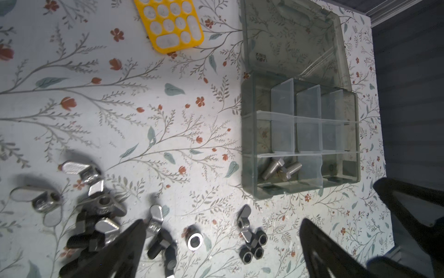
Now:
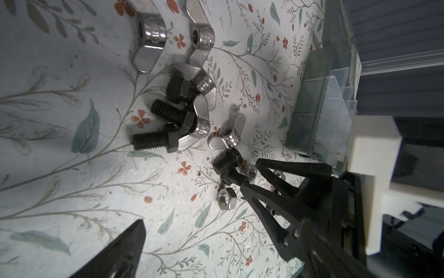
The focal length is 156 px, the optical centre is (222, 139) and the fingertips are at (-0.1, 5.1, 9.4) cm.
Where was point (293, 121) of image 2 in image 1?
[243, 161]
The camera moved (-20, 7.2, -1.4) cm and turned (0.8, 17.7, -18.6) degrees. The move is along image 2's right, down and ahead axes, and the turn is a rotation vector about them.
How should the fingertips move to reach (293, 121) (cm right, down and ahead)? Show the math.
Same point in image 1: (243, 161)
Lens distortion: small
Without the rotation = (243, 161) rotated by (-0.8, -17.7, 18.6) degrees = (187, 161)
Parallax in x = 187 - 293 = -106 px
Pixels from centre = 187 - 222 = -35 px
Depth = (focal length * move right - pixels from centre * move ahead) / parallax = (156 * (-20) - (-35) * (-1.4)) / (-106) = (-3120 - 49) / (-106) = -3169 / (-106) = 29.9 cm
Right of the camera: about 13.6 cm
Down from the camera: about -3.2 cm
Offset = (right, down, depth) - fingertips = (13.6, -3.2, 29.9) - (-0.1, 5.1, 9.4) = (13.7, -8.3, 20.5) cm
Between the fingers? no
